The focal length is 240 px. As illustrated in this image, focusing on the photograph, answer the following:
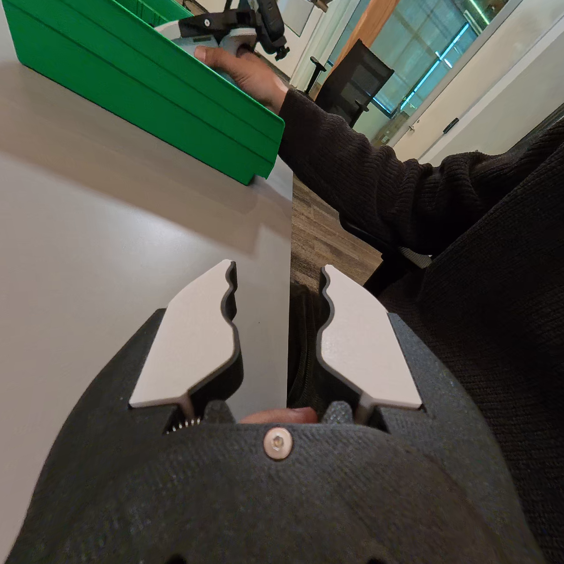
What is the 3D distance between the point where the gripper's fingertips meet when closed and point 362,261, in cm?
210.1

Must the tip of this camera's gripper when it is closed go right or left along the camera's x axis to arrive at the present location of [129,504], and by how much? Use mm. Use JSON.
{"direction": "left", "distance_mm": 25}

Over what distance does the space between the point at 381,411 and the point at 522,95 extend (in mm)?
3398

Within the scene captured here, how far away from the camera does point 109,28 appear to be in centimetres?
22.4

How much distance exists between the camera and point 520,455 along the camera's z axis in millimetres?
172

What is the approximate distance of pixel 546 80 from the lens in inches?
79.92

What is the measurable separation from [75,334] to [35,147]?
18.0 centimetres

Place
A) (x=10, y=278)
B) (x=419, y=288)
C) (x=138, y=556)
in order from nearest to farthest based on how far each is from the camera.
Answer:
(x=138, y=556), (x=10, y=278), (x=419, y=288)

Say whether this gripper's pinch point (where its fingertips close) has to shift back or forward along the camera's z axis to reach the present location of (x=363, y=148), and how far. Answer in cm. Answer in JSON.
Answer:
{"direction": "forward", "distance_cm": 21.2}

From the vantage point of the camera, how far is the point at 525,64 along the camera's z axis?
6.602 feet

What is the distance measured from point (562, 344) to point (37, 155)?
44.1 cm

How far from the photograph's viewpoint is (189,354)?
2.91 inches

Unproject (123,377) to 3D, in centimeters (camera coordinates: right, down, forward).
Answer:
(-4.5, 2.7, 6.7)

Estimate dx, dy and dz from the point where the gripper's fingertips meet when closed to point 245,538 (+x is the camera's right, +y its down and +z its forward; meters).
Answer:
(-0.004, 0.051, -0.106)

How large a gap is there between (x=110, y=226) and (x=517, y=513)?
0.838ft

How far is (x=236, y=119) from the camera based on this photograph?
0.282 m

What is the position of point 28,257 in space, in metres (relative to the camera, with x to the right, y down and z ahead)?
(-0.163, -0.016, 0.152)

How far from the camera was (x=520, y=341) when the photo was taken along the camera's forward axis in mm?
198

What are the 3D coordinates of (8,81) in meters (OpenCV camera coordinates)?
(-0.263, -0.193, 0.228)

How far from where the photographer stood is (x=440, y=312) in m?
0.265

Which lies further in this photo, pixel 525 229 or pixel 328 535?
pixel 525 229

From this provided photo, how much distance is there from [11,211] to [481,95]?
12.109 ft

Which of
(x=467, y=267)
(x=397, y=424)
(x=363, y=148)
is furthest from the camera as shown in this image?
(x=363, y=148)

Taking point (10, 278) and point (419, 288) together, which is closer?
point (10, 278)

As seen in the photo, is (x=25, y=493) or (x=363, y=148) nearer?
(x=25, y=493)

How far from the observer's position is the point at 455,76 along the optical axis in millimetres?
2864

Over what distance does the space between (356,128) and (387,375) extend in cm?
603.1
